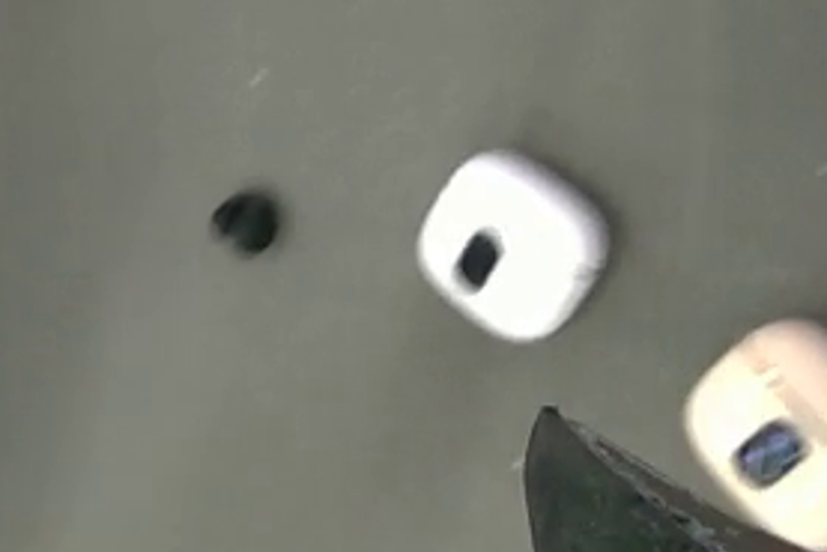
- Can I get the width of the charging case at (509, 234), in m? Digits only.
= 0.052
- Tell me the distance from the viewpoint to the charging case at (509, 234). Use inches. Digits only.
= 13.2
